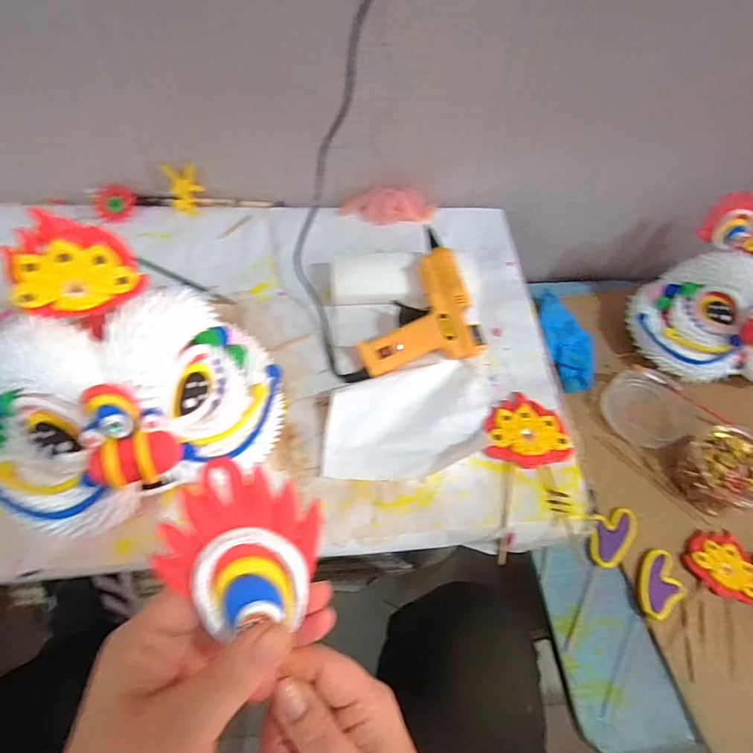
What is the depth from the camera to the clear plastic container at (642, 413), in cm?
62.2
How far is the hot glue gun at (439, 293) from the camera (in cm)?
48.3
